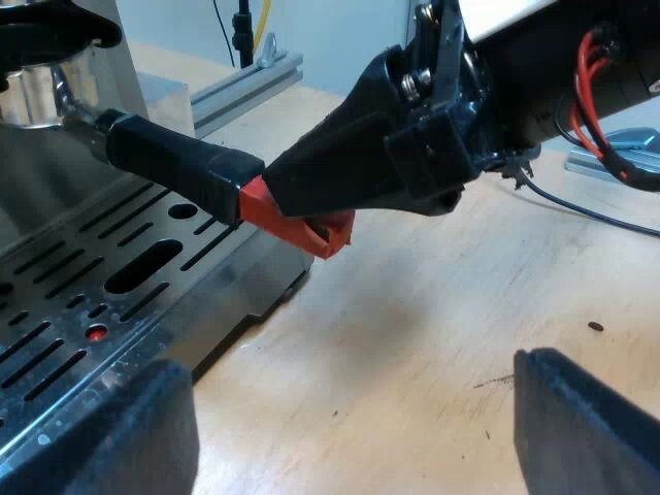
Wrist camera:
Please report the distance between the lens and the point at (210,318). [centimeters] 35.6
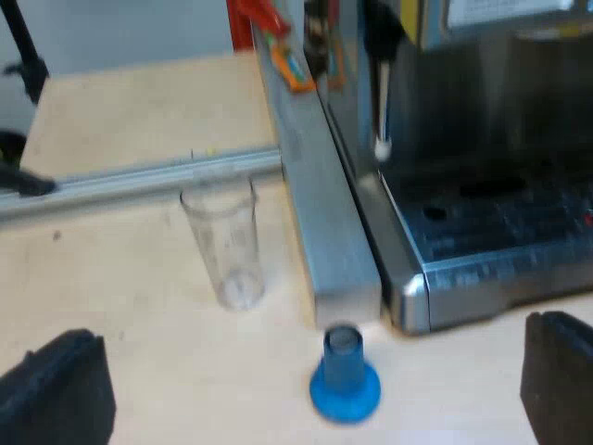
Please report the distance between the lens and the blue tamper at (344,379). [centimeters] 37.8
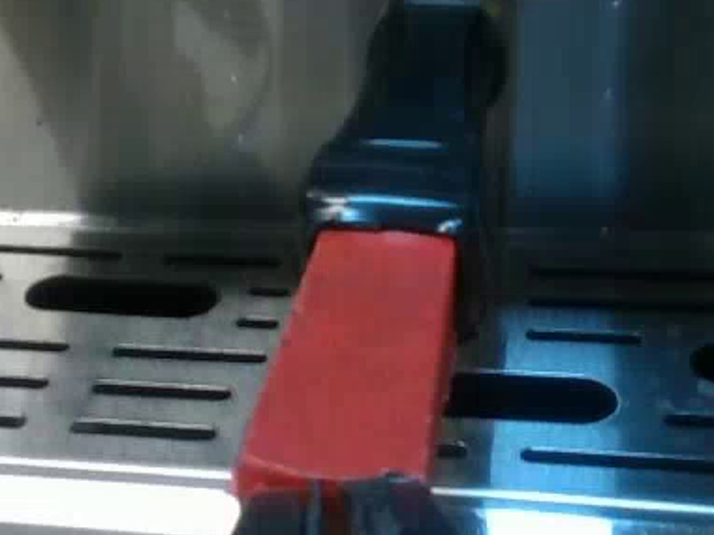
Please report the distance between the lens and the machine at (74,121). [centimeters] 35.1
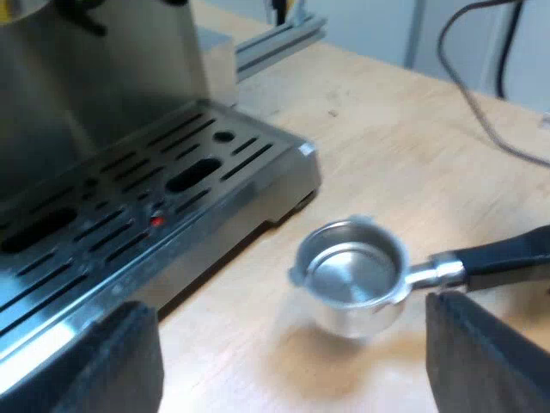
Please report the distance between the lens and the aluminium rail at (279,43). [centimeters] 68.4
